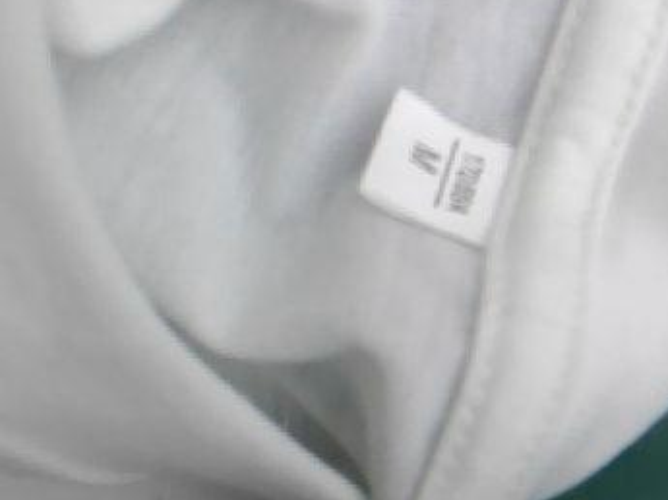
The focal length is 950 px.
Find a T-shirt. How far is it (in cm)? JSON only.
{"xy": [45, 332], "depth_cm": 9.0}
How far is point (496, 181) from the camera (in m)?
0.092
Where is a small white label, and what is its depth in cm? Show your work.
Position in the image: (440, 181)
Endpoints: (376, 143), (497, 193)
Size in the image = sqrt((497 - 376)^2 + (193 - 143)^2) = 131 px
Actual size: about 1.3 cm
Depth = focal length * actual size / size in the image = 950 * 1.3 / 131 = 9.4 cm
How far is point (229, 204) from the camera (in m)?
0.092
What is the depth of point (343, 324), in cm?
9.2
